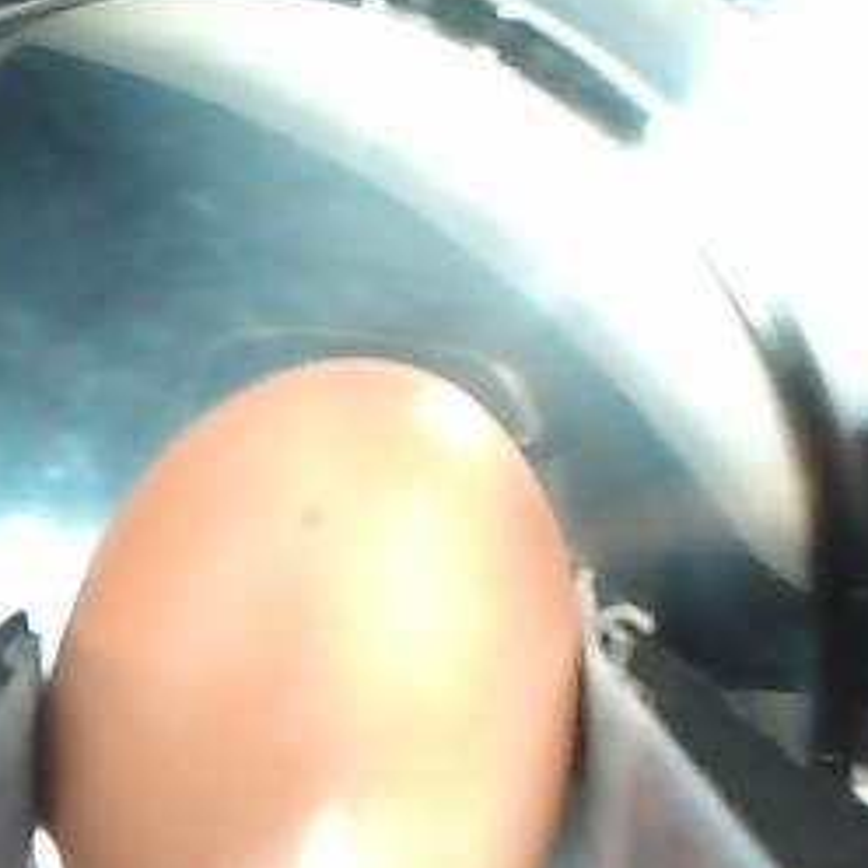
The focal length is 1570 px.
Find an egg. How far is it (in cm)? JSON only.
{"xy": [313, 701], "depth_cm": 10.5}
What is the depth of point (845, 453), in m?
0.162
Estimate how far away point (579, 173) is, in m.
0.170
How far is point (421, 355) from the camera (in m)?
0.173
